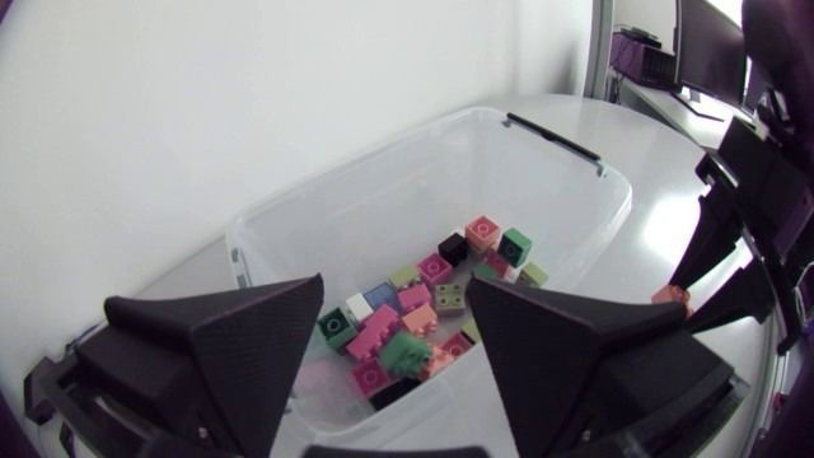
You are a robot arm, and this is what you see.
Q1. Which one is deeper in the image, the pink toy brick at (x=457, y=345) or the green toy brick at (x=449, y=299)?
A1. green toy brick

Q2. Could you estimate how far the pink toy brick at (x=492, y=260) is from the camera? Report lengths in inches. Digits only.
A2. 13

